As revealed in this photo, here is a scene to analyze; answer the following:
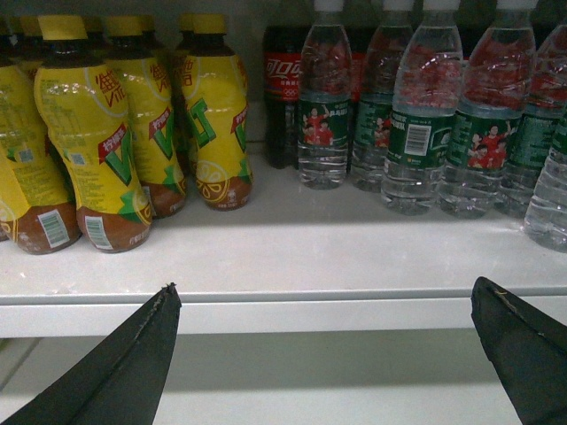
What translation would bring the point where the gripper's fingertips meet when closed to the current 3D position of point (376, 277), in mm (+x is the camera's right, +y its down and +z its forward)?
(67, 27, 224)

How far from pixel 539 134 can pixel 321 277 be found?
26.7 centimetres

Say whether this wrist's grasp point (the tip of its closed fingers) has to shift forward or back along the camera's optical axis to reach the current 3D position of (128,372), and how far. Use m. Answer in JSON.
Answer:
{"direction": "back", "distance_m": 0.028}

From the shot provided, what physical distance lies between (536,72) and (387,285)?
0.254 meters

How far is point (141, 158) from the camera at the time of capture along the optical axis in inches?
14.46

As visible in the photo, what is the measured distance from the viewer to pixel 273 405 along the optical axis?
0.481 metres

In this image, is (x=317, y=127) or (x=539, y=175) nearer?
(x=539, y=175)

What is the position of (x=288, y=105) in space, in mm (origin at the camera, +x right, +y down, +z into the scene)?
(-5, -156, 472)

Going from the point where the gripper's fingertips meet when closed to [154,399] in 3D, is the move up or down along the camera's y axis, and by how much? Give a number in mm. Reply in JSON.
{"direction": "down", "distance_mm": 20}

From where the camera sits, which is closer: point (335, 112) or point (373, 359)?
point (335, 112)

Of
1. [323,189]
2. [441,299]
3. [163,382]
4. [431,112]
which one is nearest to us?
[163,382]

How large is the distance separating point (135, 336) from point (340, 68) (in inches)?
15.47

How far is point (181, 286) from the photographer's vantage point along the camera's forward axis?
12.31 inches

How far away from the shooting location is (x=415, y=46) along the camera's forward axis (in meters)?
0.342

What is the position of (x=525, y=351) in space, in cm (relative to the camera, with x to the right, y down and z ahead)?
(5.4, 2.9, 8.1)

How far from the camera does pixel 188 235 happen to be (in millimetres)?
382

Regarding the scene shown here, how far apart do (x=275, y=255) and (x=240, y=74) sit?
0.186 metres

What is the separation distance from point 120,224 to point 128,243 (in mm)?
22

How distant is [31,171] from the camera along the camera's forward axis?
31.2cm

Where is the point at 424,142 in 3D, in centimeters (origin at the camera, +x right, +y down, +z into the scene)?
(13.7, -8.4, 36.6)

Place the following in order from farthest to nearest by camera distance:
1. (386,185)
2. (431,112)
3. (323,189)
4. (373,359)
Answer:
1. (373,359)
2. (323,189)
3. (386,185)
4. (431,112)

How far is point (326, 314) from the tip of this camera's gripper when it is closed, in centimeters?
21.5

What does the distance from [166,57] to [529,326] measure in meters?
0.396

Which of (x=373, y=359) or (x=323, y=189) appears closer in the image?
(x=323, y=189)

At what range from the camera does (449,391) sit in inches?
19.56

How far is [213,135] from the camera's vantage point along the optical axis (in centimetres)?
37.1

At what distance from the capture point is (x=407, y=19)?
1.244ft
